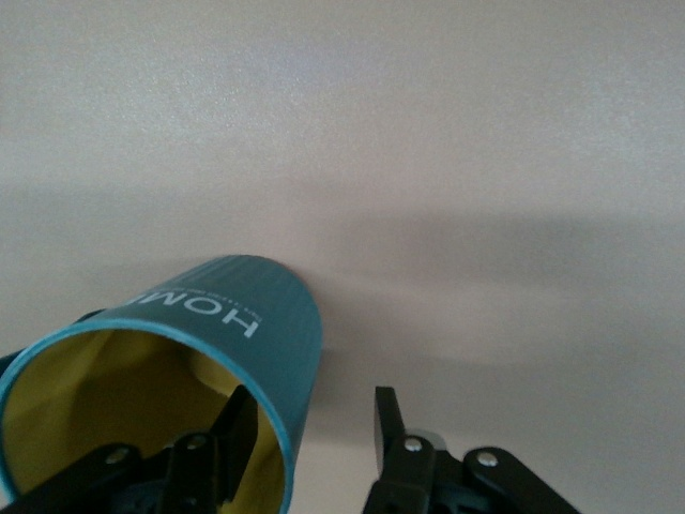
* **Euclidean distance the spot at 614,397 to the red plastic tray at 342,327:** not found
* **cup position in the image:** 241,306
